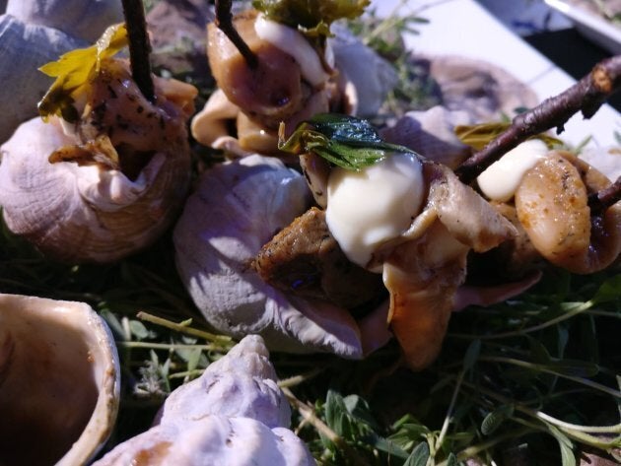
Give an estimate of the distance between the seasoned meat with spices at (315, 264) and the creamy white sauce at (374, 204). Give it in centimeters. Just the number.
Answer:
2.5
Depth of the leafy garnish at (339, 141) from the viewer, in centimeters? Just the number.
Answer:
22.7
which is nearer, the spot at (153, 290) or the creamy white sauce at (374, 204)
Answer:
creamy white sauce at (374, 204)
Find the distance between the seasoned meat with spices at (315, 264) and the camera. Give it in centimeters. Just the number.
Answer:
23.8
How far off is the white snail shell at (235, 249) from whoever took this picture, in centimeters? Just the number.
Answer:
25.0
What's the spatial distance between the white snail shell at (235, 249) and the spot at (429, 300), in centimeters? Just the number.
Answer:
5.4
